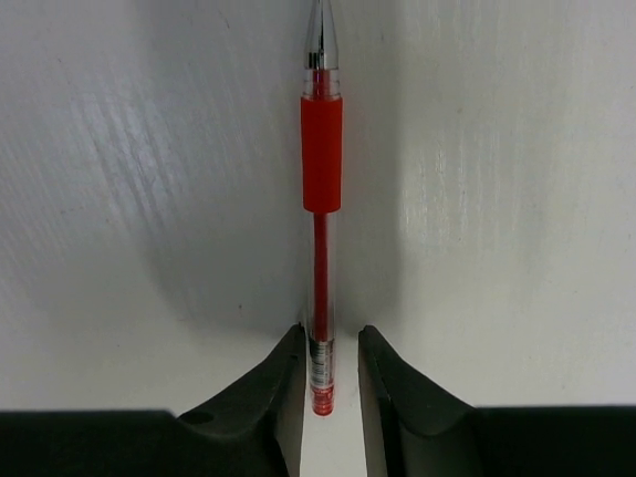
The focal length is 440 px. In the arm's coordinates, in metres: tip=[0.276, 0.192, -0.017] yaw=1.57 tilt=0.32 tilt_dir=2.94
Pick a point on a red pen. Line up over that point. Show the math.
Red pen: pixel (321, 104)
Where the gripper would land: (331, 334)
Error right in the picture ~ -0.002 m
Error up in the picture ~ 0.075 m
Picture right, in the arm's axes = (cos(yaw), sin(yaw)) = (cos(1.57), sin(1.57)) = (0.001, 1.000)
Picture up, in the arm's axes = (-sin(yaw), cos(yaw)) = (-1.000, 0.001)
Move = error right * picture right + error up * picture up = -0.002 * (0.001, 1.000) + 0.075 * (-1.000, 0.001) = (-0.075, -0.002) m
Goal = tip + move = (0.276, 0.192) + (-0.075, -0.002) = (0.201, 0.190) m
Length of the move = sqrt((-0.075)**2 + (-0.002)**2) = 0.075 m
Lined up already (within 0.02 m)? 0.075 >= 0.02, so no
